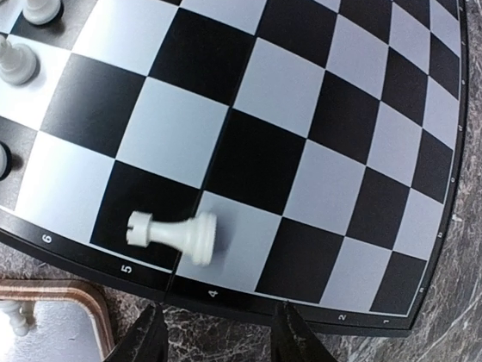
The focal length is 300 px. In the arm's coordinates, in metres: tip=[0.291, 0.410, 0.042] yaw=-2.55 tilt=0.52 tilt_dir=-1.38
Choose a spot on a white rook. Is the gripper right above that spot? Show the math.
White rook: at (193, 235)
Spot straight below the gripper: (213, 304)
Gap right in the picture: about -0.009 m
Gap up in the picture: about 0.030 m
Picture right, in the arm's axes = (cos(yaw), sin(yaw)) = (cos(-2.55), sin(-2.55)) = (-0.830, -0.558)
Picture up, in the arm's axes = (-sin(yaw), cos(yaw)) = (0.558, -0.830)
Move = gap right * picture right + gap up * picture up = -0.009 * (-0.830, -0.558) + 0.030 * (0.558, -0.830) = (0.024, -0.020) m
Goal = tip + move = (0.291, 0.410) + (0.024, -0.020) = (0.315, 0.390) m
Length of the move = sqrt(0.024^2 + (-0.020)^2) = 0.031 m
Lined up (within 0.02 m)? 0.031 >= 0.02, so no
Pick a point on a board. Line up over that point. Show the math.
Board: at (284, 97)
Spot straight below the gripper: (213, 304)
Gap right in the picture: about 0.028 m
Gap up in the picture: about 0.079 m
Picture right, in the arm's axes = (cos(yaw), sin(yaw)) = (cos(-2.55), sin(-2.55)) = (-0.830, -0.558)
Picture up, in the arm's axes = (-sin(yaw), cos(yaw)) = (0.558, -0.830)
Move = gap right * picture right + gap up * picture up = 0.028 * (-0.830, -0.558) + 0.079 * (0.558, -0.830) = (0.021, -0.081) m
Goal = tip + move = (0.291, 0.410) + (0.021, -0.081) = (0.312, 0.329) m
Length of the move = sqrt(0.021^2 + (-0.081)^2) = 0.084 m
Lined up to begin with (within 0.02 m)? 0.084 >= 0.02, so no
